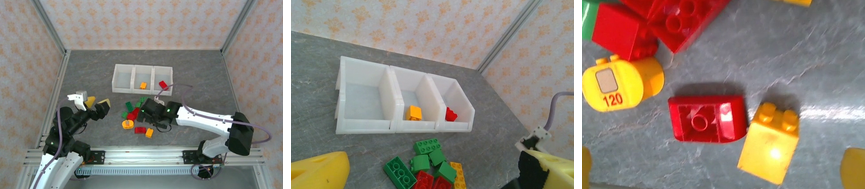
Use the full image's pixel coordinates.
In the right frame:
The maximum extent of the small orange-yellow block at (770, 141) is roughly 4.9 cm.
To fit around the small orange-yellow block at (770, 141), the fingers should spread 3.2 cm.
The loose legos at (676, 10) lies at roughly 18.1 cm from the camera.
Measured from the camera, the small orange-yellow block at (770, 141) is 16.3 cm away.
